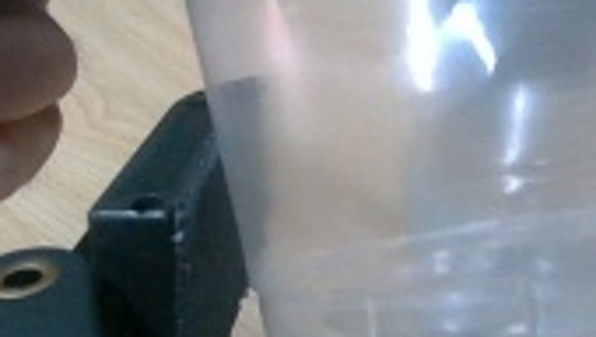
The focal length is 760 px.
- If I'm looking through this camera, how far away is pixel [457, 194]?
- about 2.6in
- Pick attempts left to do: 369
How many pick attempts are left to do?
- There are 369 pick attempts left to do.
- Estimate, in the real 3D scene, the distance from pixel [138, 54] to the cup seen at [464, 89].
- about 18.2in
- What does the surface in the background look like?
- It is a light brown surface with a wood grain.
- Give the depth of the cup seen at [464, 89] relative to the camera.
- about 2.6in
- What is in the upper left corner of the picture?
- Human fingertips
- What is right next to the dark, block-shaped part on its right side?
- A clear plastic container is right next to the dark part.
